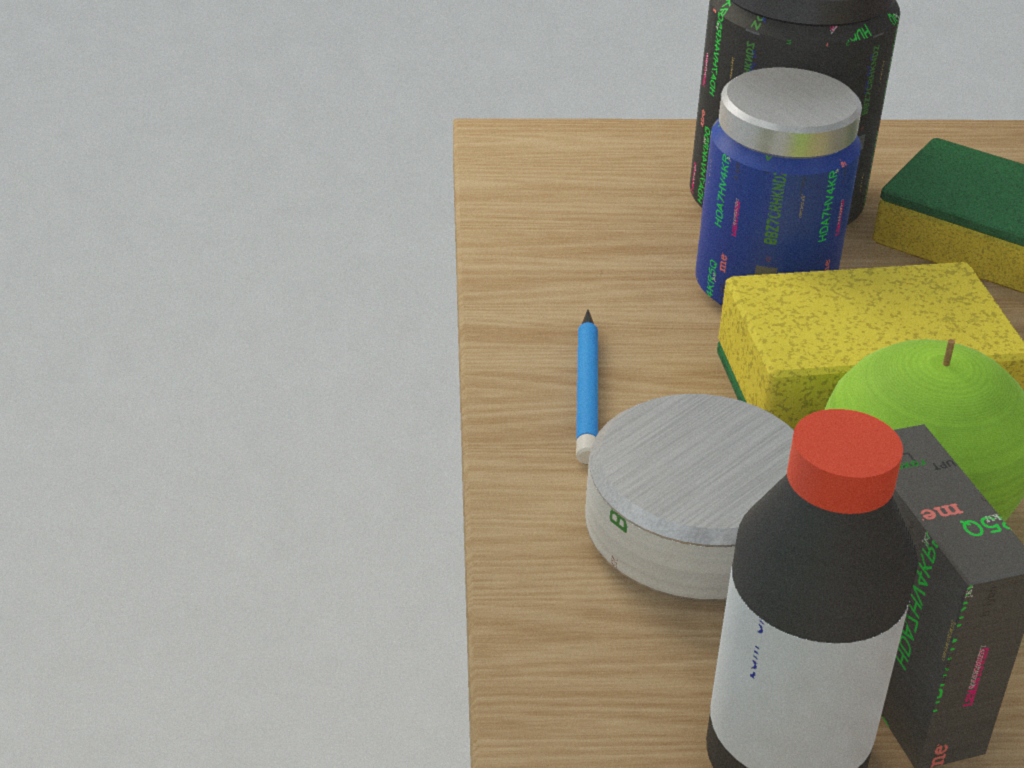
Between the box @ <952, 610> and the jar @ <778, 177>, the one more in the foreground is the box.
Depth comparison of the can @ <681, 488> and the pen @ <587, 388>: the farther is the pen.
The longest visible dimension of the jar @ <778, 177> is 9.1 centimeters.
To grasp the jar @ <778, 177>, the gripper must open about 6.3 centimeters.
